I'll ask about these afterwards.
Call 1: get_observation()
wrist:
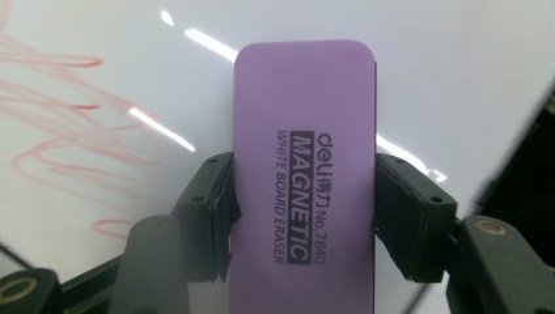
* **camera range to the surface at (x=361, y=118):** 0.08 metres.
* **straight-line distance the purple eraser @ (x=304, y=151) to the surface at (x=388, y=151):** 0.06 metres.
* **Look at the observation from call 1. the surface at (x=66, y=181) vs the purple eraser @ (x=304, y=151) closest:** The purple eraser @ (x=304, y=151).
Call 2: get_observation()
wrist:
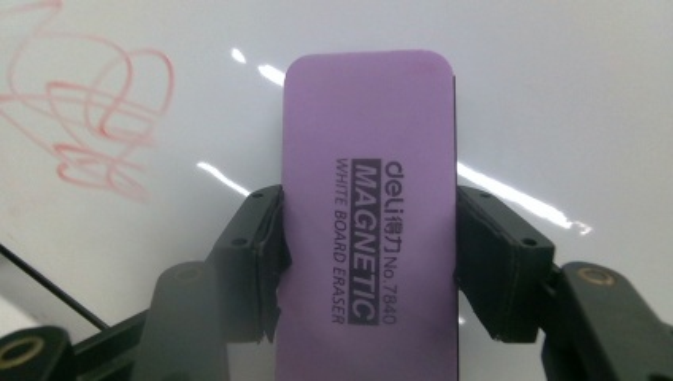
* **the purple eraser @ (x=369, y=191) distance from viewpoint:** 0.08 metres.
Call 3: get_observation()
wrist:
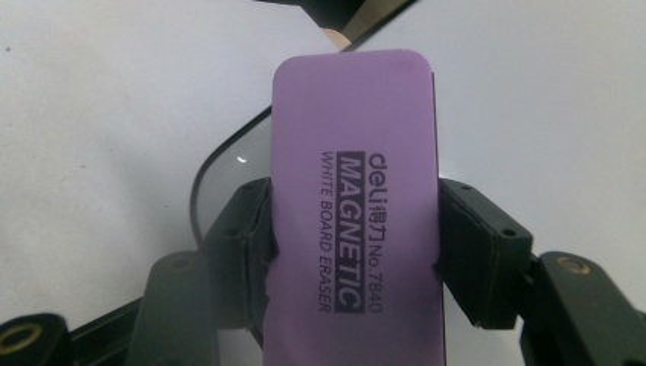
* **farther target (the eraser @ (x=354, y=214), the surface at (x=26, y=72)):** The surface at (x=26, y=72).
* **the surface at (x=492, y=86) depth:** 0.12 metres.
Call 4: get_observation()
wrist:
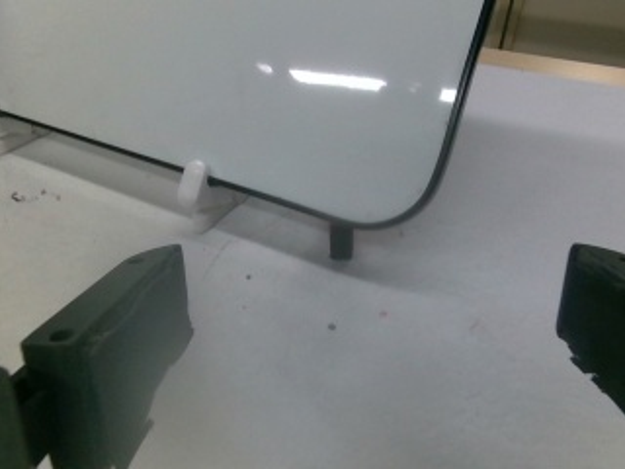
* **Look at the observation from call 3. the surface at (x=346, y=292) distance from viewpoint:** 0.08 metres.
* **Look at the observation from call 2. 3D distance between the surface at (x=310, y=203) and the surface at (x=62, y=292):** 0.12 metres.
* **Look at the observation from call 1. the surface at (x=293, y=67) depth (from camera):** 0.09 metres.
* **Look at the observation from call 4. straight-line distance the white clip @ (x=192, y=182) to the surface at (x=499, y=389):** 0.15 metres.
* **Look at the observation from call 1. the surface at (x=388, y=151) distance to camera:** 0.12 metres.
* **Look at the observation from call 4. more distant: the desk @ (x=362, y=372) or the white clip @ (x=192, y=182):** The white clip.
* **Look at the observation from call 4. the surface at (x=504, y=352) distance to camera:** 0.16 metres.
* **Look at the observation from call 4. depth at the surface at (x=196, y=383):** 0.16 metres.
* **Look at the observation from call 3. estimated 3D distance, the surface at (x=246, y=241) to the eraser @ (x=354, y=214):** 0.03 metres.
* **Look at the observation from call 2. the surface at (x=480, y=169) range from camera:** 0.12 metres.
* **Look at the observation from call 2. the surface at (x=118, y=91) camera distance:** 0.14 metres.
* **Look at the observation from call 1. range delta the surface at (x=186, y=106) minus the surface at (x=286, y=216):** 0.04 metres.
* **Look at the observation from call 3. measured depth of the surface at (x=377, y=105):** 0.09 metres.
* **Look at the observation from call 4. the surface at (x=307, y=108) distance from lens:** 0.18 metres.
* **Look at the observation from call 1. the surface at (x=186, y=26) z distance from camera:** 0.13 metres.
